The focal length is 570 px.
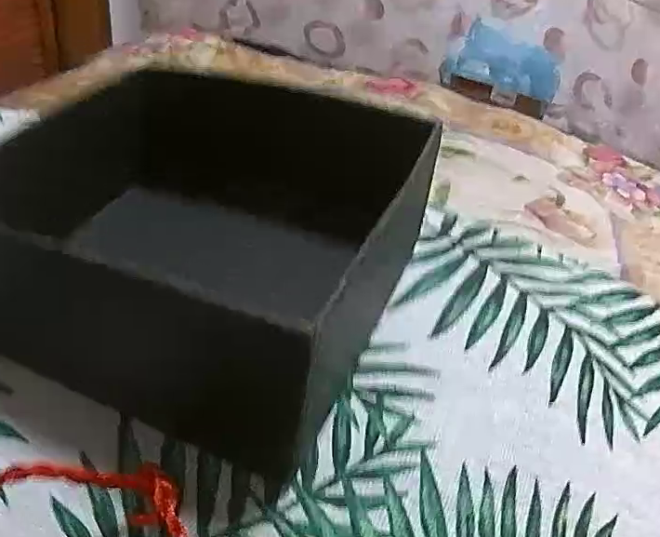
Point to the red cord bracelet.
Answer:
(48,506)

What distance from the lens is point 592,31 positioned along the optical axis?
166.6cm

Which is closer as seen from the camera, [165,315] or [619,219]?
[165,315]

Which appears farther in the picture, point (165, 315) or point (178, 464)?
point (178, 464)

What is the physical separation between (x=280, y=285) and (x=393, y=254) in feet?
0.165

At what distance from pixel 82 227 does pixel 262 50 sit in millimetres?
1338

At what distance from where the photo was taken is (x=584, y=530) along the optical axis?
142 mm

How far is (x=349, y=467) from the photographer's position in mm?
148

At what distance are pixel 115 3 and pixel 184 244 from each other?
7.634ft

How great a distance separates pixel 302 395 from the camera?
0.116m

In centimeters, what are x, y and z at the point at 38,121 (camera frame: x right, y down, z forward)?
(-9.9, -5.8, 18.2)

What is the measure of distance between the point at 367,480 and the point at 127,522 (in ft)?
0.211

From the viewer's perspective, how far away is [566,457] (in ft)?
0.532

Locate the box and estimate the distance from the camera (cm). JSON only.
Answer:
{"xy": [178, 255], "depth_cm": 21.1}

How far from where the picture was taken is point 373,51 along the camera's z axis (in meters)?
1.971

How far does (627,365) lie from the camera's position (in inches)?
7.93

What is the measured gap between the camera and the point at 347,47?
198.6cm

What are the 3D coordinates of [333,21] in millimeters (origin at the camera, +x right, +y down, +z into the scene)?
(56, -897, 1951)

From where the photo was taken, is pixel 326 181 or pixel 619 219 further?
pixel 619 219
